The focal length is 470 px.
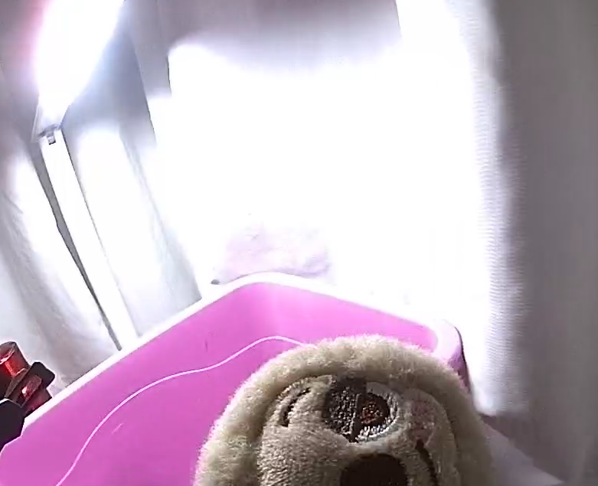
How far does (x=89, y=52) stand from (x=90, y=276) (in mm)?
304

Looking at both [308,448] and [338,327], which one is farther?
[338,327]

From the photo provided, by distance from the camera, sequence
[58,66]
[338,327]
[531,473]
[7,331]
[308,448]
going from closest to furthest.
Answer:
1. [308,448]
2. [531,473]
3. [58,66]
4. [338,327]
5. [7,331]

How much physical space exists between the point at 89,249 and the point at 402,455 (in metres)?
0.533

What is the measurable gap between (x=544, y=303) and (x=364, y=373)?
0.506 ft

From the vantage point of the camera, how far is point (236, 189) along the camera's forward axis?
0.417 metres

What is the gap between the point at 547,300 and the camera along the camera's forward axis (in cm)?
20.5

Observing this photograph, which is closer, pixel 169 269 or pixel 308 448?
pixel 308 448

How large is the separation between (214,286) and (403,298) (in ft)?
0.640

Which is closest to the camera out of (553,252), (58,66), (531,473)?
(553,252)

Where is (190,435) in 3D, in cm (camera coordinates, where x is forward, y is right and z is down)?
(42.7, -11.0, 18.3)

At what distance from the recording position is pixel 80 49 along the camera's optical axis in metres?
0.305

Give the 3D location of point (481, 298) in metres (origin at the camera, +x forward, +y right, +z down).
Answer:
(0.231, 0.094, 0.026)

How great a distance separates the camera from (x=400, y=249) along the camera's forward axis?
396mm

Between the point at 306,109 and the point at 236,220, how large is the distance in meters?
0.121

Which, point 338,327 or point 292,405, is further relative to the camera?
point 338,327

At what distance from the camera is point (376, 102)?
355 millimetres

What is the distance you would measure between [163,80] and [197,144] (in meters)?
0.121

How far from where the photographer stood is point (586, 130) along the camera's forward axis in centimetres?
18.4

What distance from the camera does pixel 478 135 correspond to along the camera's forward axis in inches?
7.68

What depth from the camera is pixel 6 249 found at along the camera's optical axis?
1.768 ft

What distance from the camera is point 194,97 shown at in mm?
399

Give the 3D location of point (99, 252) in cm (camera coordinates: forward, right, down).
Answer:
(54.3, -24.3, 0.2)
